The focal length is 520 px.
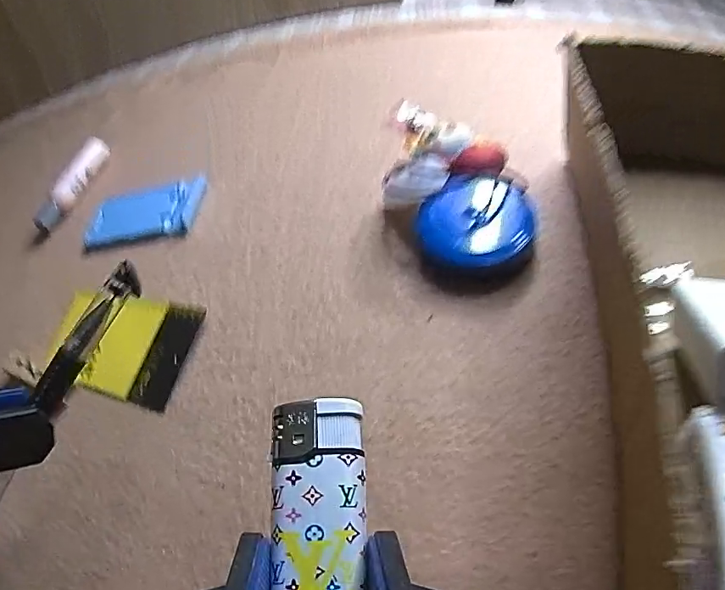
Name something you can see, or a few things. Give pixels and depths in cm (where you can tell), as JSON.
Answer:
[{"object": "open cardboard box", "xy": [593, 164], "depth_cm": 16.5}, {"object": "white patterned lighter", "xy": [317, 529], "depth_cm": 10.6}, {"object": "pen", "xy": [89, 329]}]

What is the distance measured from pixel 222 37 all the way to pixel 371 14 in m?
0.14

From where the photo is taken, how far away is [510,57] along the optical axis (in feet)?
0.99

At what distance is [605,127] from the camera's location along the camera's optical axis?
21.7 cm

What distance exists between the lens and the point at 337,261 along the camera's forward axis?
0.23 metres

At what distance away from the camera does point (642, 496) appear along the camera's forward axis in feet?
0.38

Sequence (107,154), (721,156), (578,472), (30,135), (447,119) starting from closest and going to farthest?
(578,472), (721,156), (447,119), (107,154), (30,135)

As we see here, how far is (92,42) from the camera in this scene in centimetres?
43.6

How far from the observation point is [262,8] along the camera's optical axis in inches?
15.94

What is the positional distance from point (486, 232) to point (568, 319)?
0.05 m

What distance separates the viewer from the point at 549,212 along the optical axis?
8.72 inches

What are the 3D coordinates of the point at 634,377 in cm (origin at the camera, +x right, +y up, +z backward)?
(7.6, -1.9, -13.1)

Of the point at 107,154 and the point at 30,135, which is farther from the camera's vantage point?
the point at 30,135

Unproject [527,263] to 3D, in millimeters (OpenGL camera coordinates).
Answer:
(67, 15, -208)

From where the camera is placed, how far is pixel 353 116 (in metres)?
0.29

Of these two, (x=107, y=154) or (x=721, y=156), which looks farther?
(x=107, y=154)

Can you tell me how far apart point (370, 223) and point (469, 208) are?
4.8 cm

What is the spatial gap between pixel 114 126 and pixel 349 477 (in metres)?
0.37
